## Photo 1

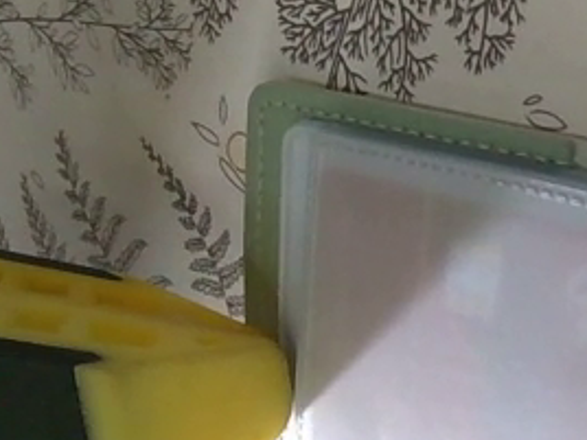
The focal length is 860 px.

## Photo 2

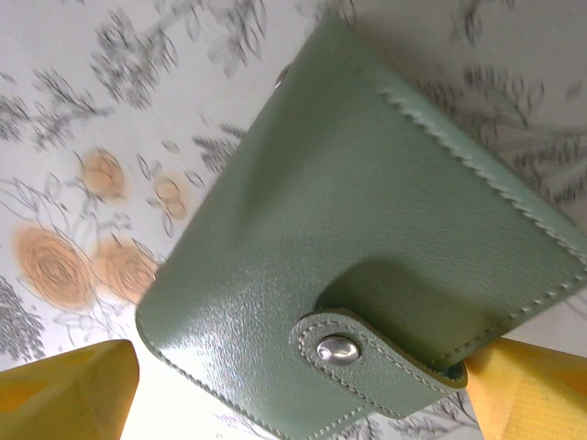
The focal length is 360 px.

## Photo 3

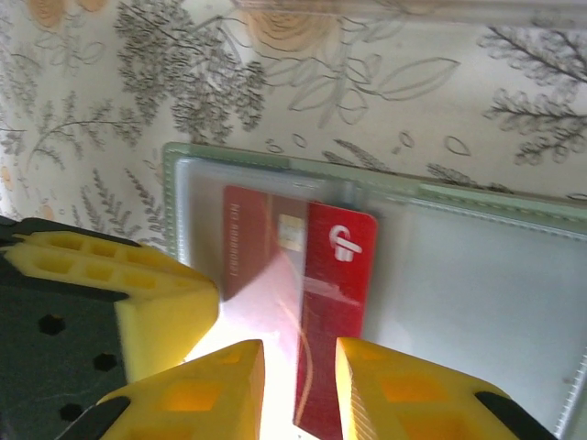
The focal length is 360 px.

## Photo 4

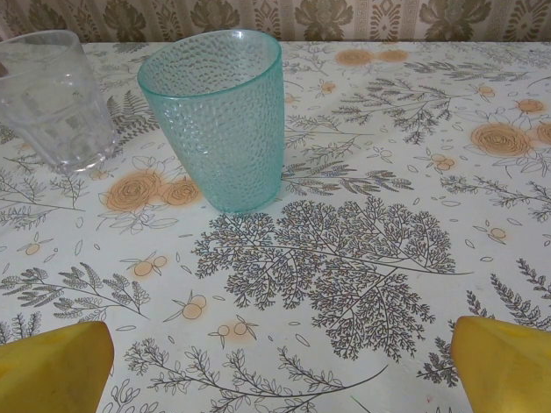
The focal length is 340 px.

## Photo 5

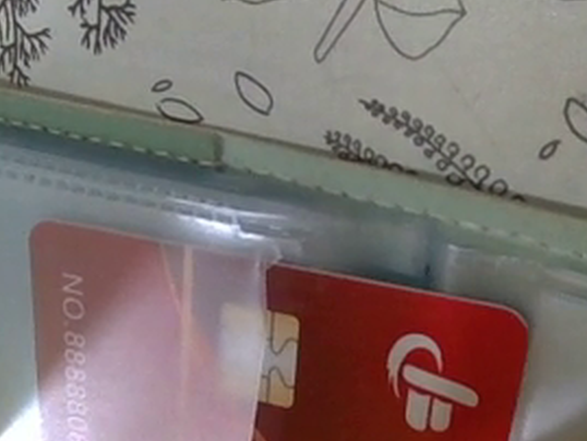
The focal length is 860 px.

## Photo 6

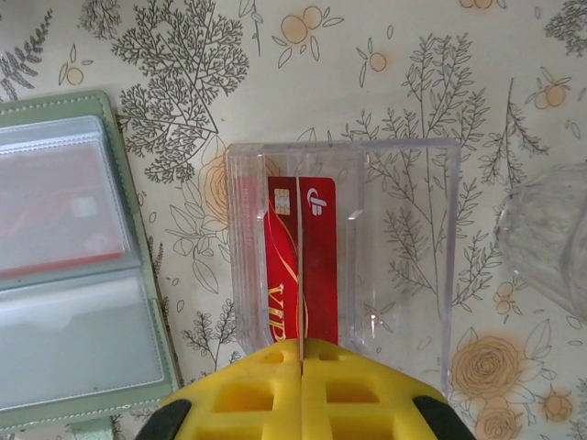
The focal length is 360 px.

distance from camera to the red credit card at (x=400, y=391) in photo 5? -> About 8.6 cm
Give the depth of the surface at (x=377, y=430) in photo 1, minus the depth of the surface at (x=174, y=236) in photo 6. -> -4.6 cm
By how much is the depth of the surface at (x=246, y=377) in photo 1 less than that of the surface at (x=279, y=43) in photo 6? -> 2.7 cm
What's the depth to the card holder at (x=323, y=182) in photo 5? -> About 9.1 cm
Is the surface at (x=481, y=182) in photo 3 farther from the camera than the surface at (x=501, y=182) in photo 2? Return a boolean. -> True
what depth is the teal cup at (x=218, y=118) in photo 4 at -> About 16.4 cm
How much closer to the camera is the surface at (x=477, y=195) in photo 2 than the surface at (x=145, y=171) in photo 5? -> 3.3 cm
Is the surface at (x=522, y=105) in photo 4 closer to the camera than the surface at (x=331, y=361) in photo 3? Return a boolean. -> False
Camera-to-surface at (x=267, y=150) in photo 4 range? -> About 19.5 cm
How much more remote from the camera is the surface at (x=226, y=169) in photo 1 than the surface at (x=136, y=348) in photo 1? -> About 3.5 cm
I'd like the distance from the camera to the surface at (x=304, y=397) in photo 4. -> About 15.5 cm
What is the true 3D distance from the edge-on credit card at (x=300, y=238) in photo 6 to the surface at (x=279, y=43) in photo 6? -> About 9.4 cm
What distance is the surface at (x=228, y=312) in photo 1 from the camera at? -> About 17.0 cm
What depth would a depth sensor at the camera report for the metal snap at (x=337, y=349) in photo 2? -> About 8.0 cm
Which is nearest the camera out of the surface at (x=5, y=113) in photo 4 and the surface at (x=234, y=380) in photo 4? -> The surface at (x=234, y=380) in photo 4
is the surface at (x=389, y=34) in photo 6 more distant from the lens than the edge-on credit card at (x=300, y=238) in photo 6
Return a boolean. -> True
